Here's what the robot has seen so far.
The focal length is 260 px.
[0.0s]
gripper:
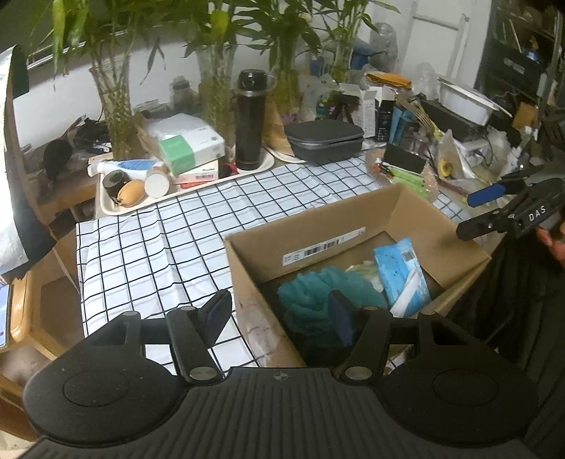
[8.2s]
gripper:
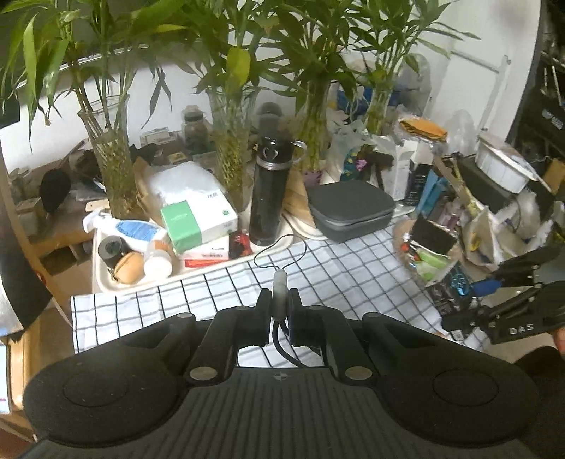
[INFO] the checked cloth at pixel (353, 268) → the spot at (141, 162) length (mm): 543
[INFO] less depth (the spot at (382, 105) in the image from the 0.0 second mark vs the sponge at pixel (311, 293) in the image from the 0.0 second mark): sponge at pixel (311, 293) in the image from the 0.0 second mark
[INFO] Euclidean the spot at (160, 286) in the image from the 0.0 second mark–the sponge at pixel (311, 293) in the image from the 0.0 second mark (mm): 252
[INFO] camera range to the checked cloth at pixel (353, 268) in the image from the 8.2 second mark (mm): 547
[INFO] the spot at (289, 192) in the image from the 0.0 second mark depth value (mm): 574
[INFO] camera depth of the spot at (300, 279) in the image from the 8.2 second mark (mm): 515
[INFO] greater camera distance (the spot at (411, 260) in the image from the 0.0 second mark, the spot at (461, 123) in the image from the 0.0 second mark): spot at (461, 123) in the image from the 0.0 second mark
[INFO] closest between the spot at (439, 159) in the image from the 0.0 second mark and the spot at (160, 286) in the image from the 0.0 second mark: spot at (160, 286) in the image from the 0.0 second mark
